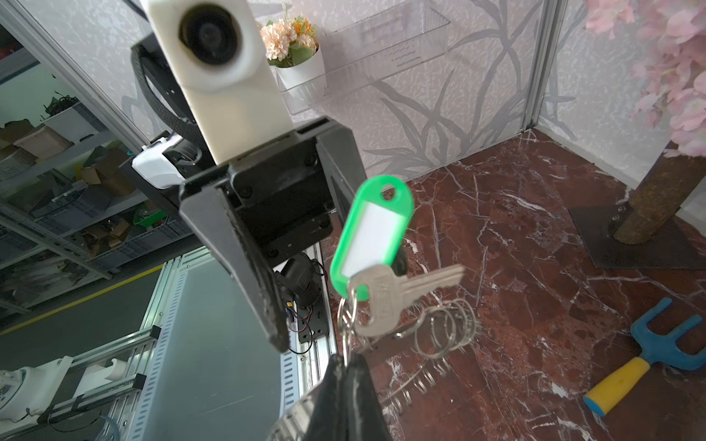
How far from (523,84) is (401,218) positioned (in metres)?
0.855

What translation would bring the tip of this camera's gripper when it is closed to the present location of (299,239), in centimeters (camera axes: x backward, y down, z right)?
(-7.2, -4.0, -3.1)

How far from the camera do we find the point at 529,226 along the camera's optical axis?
0.553 metres

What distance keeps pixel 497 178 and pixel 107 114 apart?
3.109ft

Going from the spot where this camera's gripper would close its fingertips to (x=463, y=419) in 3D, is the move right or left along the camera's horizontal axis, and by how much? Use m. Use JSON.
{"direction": "right", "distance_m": 0.189}

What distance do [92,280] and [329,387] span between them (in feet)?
11.188

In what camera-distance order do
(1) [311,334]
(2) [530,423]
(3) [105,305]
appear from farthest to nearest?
(3) [105,305] → (1) [311,334] → (2) [530,423]

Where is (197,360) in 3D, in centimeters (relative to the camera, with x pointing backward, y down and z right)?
(-61.7, 32.1, -36.7)

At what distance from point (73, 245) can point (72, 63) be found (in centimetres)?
254.7

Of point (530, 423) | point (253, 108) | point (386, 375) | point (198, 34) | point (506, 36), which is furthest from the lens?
point (506, 36)

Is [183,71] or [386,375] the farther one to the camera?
[386,375]

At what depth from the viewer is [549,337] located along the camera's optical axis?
1.390ft

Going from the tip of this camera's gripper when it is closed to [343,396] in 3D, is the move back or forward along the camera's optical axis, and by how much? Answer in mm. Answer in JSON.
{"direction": "back", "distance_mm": 23}

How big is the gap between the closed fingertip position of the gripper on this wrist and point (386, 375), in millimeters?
441

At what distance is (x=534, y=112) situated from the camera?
2.413ft

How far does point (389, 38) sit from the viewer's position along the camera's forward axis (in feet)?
1.861

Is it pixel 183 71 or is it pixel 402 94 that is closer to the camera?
pixel 183 71

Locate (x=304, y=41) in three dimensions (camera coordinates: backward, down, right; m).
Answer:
(-0.458, -0.312, -0.074)

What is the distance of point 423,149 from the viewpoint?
786 millimetres

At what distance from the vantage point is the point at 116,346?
69.9 cm

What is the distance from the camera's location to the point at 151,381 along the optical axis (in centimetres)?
62.5

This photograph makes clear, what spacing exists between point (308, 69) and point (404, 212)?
477 mm

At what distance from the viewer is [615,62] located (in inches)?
20.47

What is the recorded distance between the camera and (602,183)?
0.562m

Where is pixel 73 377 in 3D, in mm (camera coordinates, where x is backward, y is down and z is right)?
(-713, 418, -781)

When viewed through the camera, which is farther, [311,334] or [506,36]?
[506,36]

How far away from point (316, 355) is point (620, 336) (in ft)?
1.740
